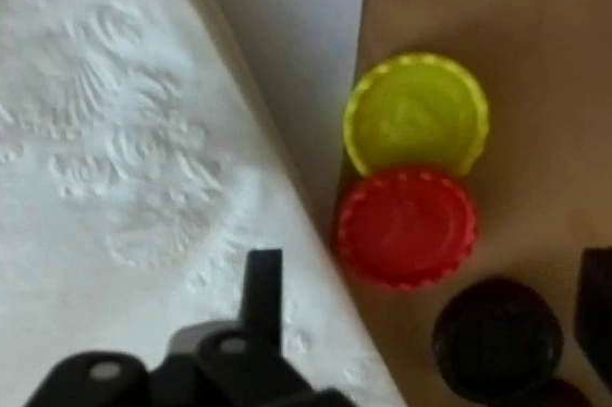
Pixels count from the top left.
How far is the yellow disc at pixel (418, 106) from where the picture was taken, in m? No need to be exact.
0.17 meters
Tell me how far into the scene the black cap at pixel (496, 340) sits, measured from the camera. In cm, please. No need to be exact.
19 centimeters
